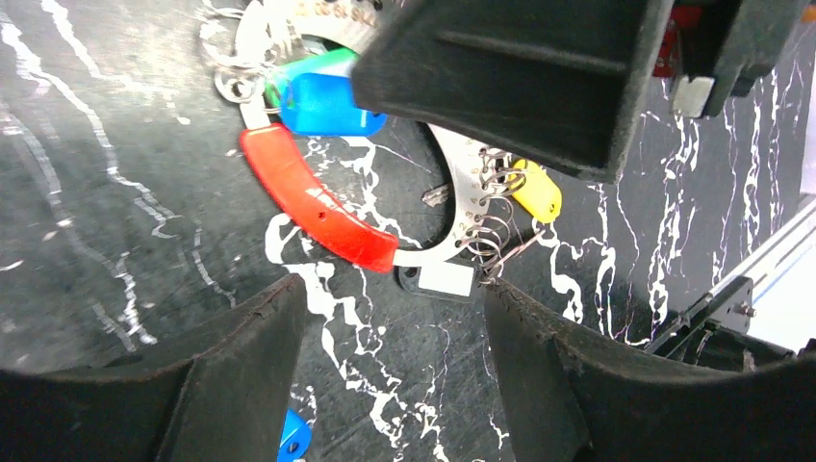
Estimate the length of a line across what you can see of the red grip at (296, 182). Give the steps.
Physical span ≈ 8.1 cm
Edges: (245, 131), (387, 271)
Span in pixels = √((387 - 245)² + (271 - 131)²) = 199 px
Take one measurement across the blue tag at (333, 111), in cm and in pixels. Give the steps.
Physical span ≈ 2.1 cm
Edges: (333, 134), (334, 75)
Span in pixels = √((334 - 333)² + (134 - 75)²) = 59 px
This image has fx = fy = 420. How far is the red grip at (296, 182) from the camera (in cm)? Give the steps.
Depth = focal length × physical span / span in pixels = 420 × 8.1 / 199 = 17.1 cm
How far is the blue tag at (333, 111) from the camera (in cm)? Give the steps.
Depth = focal length × physical span / span in pixels = 420 × 2.1 / 59 = 14.9 cm
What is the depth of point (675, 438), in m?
0.05
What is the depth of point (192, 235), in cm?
14.6
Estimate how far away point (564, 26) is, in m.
0.09
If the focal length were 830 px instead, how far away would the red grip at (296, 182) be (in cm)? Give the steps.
Depth = focal length × physical span / span in pixels = 830 × 8.1 / 199 = 33.8 cm
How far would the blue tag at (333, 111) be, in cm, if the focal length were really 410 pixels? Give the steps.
Depth = focal length × physical span / span in pixels = 410 × 2.1 / 59 = 14.6 cm
